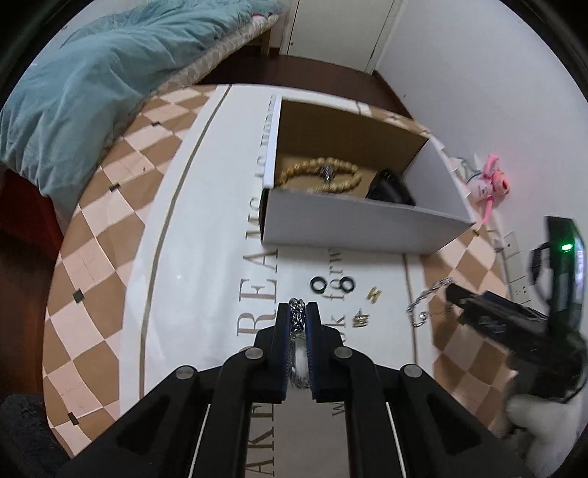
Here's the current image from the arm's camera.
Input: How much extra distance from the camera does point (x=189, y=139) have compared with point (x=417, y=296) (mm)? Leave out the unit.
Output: 34
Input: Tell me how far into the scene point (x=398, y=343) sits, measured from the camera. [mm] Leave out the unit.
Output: 166
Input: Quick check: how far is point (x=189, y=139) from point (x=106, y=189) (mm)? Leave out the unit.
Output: 115
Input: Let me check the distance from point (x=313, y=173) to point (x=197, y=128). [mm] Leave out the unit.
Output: 159
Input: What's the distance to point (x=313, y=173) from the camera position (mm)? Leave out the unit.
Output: 226
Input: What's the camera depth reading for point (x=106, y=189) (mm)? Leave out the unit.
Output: 175
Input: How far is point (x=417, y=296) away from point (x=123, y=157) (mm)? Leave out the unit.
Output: 361
